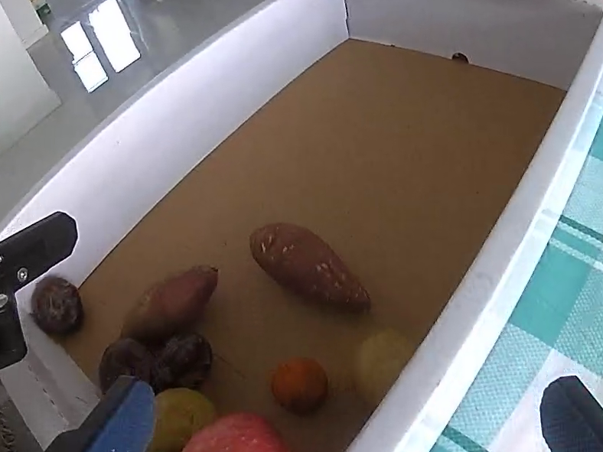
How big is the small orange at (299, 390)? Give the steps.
Actual span ≈ 3.3 cm
Edges: (299, 357), (299, 414)
Span in pixels = 414 - 357 = 57 px
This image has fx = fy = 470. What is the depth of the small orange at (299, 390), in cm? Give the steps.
Distance = focal length × actual span / span in pixels = 470 × 3.3 / 57 = 27.2 cm
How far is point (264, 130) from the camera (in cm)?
42.0
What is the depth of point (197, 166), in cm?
40.5
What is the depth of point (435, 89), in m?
0.417
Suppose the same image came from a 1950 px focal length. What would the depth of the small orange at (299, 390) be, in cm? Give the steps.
Distance = focal length × actual span / span in pixels = 1950 × 3.3 / 57 = 112.9 cm
